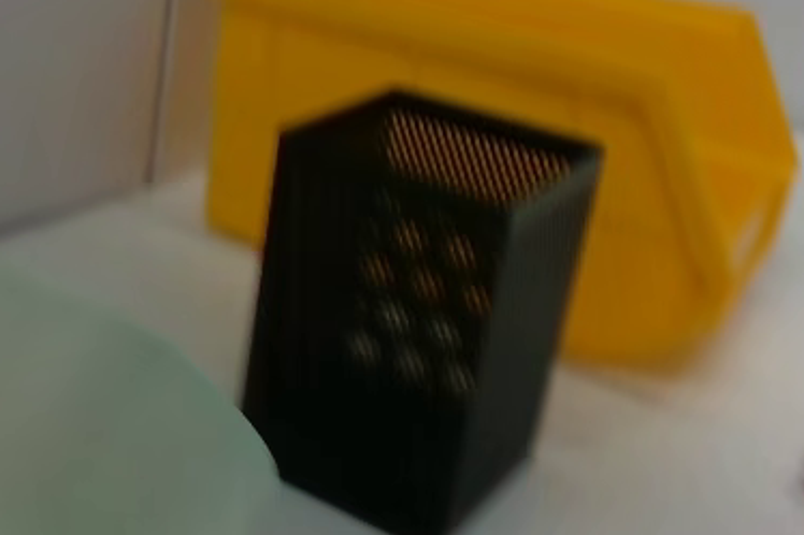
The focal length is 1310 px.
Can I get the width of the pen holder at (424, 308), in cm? 9
